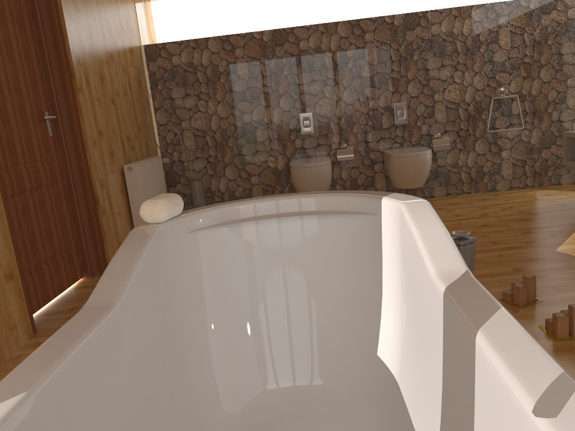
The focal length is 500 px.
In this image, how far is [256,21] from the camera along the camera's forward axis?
453 centimetres

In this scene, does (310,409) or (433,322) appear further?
(310,409)

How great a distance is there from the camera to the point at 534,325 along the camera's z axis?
2068mm

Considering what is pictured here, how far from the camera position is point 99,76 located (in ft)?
11.9

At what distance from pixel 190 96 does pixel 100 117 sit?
1.28 meters

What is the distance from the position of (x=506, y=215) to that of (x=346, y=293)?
8.79ft

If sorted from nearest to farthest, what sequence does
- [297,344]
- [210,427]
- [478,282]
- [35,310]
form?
[478,282], [210,427], [297,344], [35,310]

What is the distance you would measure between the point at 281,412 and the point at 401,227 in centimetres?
71

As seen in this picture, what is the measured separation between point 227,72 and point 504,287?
319cm

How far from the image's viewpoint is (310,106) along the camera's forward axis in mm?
4674

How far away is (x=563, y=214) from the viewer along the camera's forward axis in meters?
3.72

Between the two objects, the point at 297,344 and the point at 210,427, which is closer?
the point at 210,427

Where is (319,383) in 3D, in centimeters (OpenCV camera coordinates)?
(10, 55, 164)

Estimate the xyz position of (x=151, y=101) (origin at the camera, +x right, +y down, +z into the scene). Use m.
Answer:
(-1.29, -1.08, 4.72)

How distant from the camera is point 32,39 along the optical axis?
3.05m

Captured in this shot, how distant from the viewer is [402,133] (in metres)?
4.69

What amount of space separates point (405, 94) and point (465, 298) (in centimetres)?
395

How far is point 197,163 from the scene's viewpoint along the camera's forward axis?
483cm

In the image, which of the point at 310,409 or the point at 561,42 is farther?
the point at 561,42

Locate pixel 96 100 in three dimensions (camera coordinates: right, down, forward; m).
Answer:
(-1.35, -0.81, 3.52)

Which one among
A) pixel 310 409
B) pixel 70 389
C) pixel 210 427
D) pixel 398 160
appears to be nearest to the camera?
pixel 70 389

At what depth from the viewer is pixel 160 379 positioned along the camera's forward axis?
129 cm

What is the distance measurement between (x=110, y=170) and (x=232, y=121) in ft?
4.75
